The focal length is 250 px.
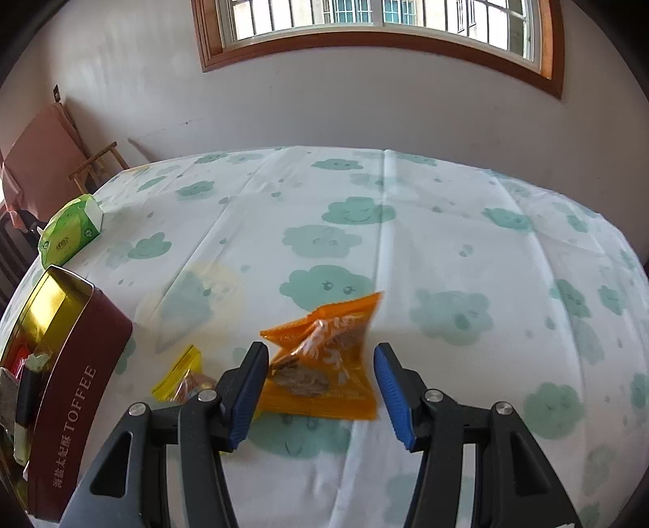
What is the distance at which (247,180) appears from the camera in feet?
0.985

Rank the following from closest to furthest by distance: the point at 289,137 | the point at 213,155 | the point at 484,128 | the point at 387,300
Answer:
1. the point at 387,300
2. the point at 213,155
3. the point at 484,128
4. the point at 289,137

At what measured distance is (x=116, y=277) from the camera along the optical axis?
0.677 ft

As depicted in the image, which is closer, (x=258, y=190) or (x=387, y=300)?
(x=387, y=300)

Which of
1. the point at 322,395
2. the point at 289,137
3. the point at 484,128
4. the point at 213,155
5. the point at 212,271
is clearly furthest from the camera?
the point at 289,137

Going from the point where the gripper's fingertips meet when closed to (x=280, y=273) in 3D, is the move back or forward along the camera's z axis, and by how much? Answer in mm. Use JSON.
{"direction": "forward", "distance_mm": 60}

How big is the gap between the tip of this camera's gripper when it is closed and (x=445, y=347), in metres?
0.079

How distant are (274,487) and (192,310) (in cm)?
13.6

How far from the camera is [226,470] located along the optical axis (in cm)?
10.0

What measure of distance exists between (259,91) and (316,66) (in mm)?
270

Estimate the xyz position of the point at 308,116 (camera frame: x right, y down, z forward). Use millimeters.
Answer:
(-45, -670, 861)

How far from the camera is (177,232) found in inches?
9.52

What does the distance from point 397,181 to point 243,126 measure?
996mm

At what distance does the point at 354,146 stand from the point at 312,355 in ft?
3.290

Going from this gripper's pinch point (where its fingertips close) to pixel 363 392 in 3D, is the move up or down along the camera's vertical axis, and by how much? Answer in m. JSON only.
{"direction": "down", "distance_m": 0.023}

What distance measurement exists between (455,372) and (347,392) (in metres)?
0.068

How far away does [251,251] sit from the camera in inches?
8.19

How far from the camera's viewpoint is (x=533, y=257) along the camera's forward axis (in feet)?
0.592

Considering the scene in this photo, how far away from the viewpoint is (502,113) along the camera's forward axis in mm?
596

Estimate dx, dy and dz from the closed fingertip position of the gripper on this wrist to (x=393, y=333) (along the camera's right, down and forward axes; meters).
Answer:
(0.045, -0.003, 0.020)

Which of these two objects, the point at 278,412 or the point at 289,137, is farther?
the point at 289,137

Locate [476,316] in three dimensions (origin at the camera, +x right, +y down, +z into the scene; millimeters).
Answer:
(110, 25, 151)

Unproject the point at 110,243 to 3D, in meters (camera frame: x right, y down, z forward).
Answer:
(-0.288, -0.050, 0.251)

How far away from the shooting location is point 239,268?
196 millimetres

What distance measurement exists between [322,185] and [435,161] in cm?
18.7

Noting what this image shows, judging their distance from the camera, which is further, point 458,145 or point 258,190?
point 458,145

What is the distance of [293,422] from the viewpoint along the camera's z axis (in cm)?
12.0
